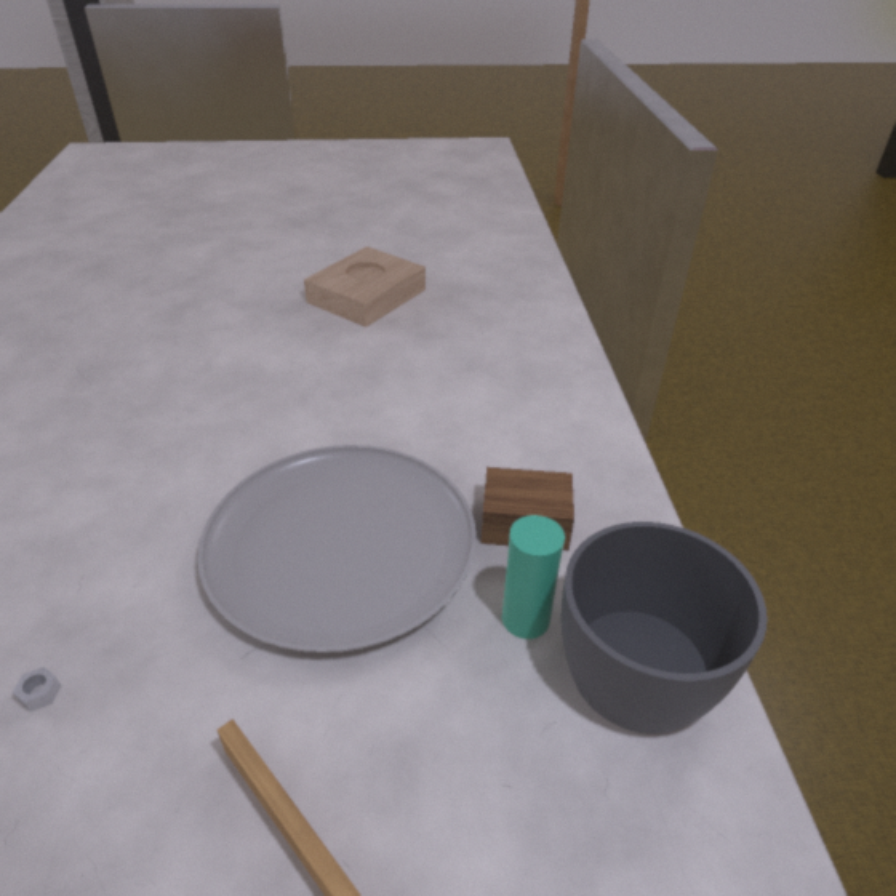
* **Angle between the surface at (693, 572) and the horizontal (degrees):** 85 deg
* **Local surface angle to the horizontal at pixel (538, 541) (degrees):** 0 deg
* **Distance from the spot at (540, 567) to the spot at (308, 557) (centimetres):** 16.8 cm
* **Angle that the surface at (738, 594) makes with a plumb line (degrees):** 2 deg
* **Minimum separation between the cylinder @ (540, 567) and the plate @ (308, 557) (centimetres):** 2.8 cm
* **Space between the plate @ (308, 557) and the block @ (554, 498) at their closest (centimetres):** 0.4 cm
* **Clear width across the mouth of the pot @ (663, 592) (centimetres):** 9.6 cm
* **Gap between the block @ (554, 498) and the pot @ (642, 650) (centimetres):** 4.7 cm
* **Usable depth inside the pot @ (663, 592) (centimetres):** 6.7 cm
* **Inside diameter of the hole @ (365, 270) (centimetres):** 4.1 cm
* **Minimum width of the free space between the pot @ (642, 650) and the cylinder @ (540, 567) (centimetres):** 0.6 cm
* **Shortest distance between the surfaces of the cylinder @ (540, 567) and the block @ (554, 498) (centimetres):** 4.4 cm
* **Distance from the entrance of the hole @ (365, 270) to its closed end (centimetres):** 0.6 cm
